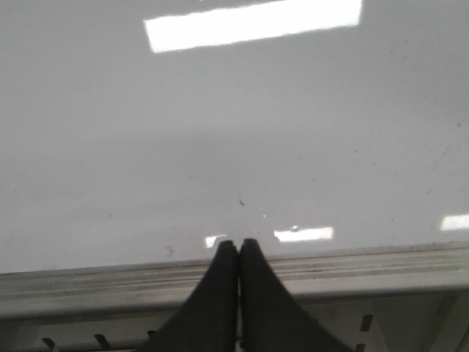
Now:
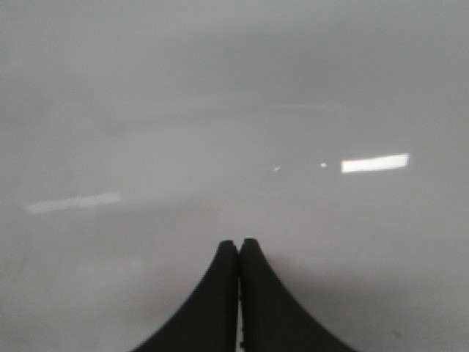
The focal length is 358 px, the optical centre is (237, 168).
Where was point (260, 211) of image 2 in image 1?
[121, 99]
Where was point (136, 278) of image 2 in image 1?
out of view
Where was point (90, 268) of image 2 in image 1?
out of view
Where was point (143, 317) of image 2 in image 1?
out of view
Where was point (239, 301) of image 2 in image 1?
on the gripper
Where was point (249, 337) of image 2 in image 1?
on the gripper
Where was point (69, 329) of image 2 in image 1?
out of view
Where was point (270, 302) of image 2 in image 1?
on the gripper
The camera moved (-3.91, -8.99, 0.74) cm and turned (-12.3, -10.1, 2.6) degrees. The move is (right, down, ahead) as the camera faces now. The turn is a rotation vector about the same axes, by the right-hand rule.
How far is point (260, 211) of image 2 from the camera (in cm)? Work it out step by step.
Same point in image 1: (121, 99)
Lens distortion: small
With the camera's turn undone = (121, 99) rotated by (12.3, 10.1, -2.6) degrees = (178, 23)
Shift in y = 23 - 211 = -188 px
Pixels from centre = 23 - 168 = -145 px
Depth = (focal length * move down - pixels from centre * move ahead) / shift = (358 * (-8.99) - (-145) * 0.74) / (-188) = (-3218.42 - (-107.3)) / (-188) = -3111.12 / (-188) = 16.5 cm
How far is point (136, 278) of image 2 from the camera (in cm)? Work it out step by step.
Same point in image 1: out of view, so can't triangulate
Estimated depth ~ 18.0 cm
